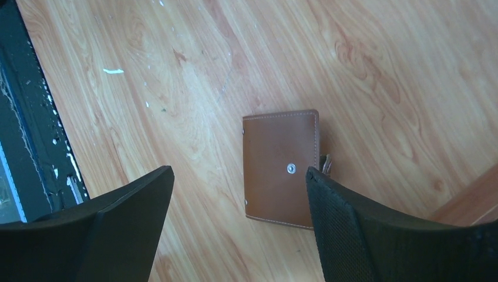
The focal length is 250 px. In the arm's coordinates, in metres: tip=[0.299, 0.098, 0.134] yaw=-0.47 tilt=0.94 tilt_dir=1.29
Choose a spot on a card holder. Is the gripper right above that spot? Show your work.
Card holder: at (281, 138)
Going straight down, the gripper lands at: (266, 164)
Error right in the picture ≈ 0.015 m
Error up in the picture ≈ 0.024 m
Picture right, in the arm's axes = (cos(yaw), sin(yaw)) = (cos(-0.47), sin(-0.47)) = (0.892, -0.453)
Picture up, in the arm's axes = (-sin(yaw), cos(yaw)) = (0.453, 0.892)
Move = error right × picture right + error up × picture up = 0.015 × (0.892, -0.453) + 0.024 × (0.453, 0.892) = (0.024, 0.015) m
New position = tip + move = (0.299, 0.098) + (0.024, 0.015) = (0.323, 0.113) m
Distance to move = √(0.024² + 0.015²) = 0.028 m
Lined up (within 0.02 m)? 0.028 ≥ 0.02, so no
